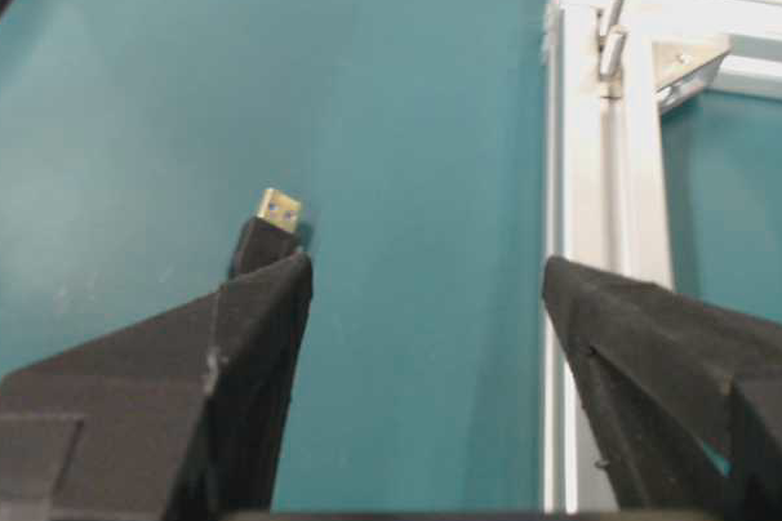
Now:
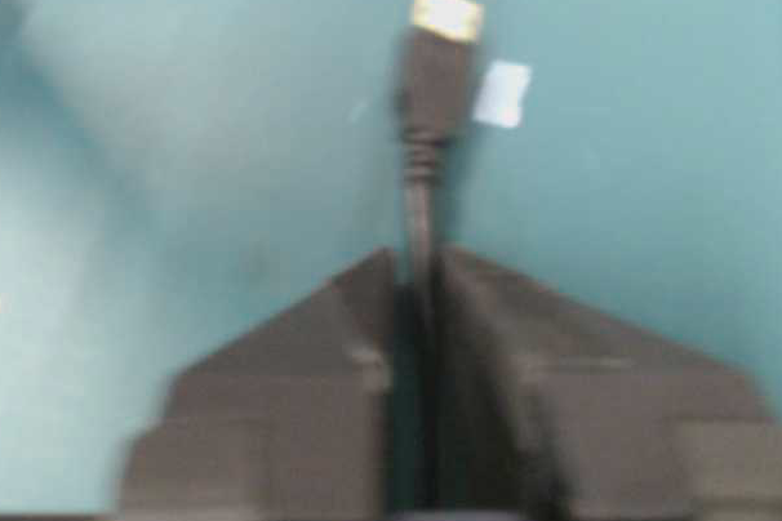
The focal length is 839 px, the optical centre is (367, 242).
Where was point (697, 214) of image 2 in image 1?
[418, 455]
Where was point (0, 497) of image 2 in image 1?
out of view
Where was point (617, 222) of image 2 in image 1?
[360, 455]
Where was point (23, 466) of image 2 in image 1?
out of view
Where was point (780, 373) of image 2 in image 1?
out of view
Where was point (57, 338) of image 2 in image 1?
out of view
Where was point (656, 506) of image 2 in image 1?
out of view
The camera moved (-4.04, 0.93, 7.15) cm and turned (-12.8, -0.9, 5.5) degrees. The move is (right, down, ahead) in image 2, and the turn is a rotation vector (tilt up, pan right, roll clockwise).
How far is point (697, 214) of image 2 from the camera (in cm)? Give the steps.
In image 1: (418, 455)
Lens distortion: small
Without the rotation = (418, 455) rotated by (12.8, 0.9, -5.5) degrees = (440, 257)
Shift in x = 440 - 697 = -257 px
Pixels from centre = 440 - 367 = 73 px
Depth = (focal length × move right - pixels from centre × move ahead) / shift = (839 × (-4.04) - 73 × 7.15) / (-257) = (-3389.56 - 521.95) / (-257) = -3911.51 / (-257) = 15.2 cm
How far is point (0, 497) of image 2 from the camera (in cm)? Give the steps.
In image 1: out of view, so can't triangulate
Estimated depth ≈ 13.2 cm
